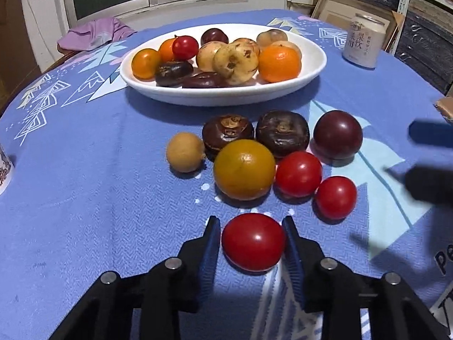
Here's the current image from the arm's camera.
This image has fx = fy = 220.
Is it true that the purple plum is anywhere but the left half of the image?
yes
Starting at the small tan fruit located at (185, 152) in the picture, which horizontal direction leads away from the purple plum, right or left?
left
